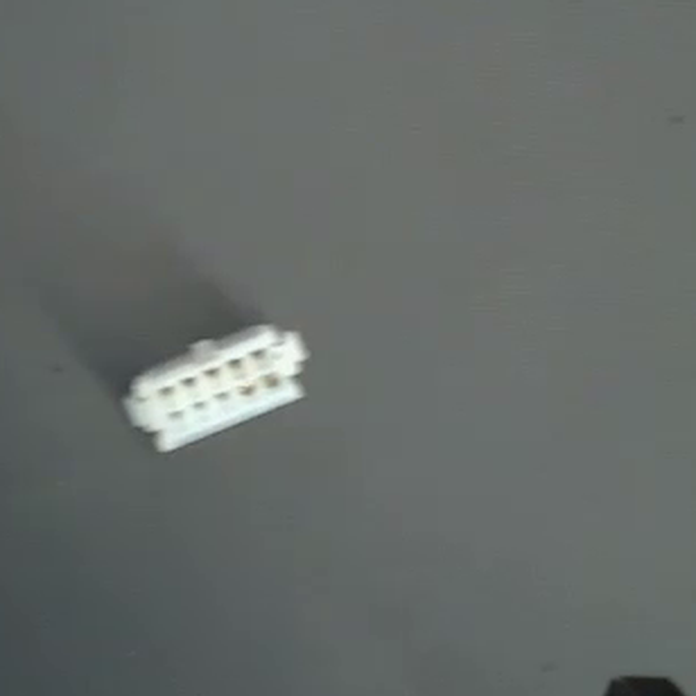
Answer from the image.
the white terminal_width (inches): 0.6
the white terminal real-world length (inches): 1.3
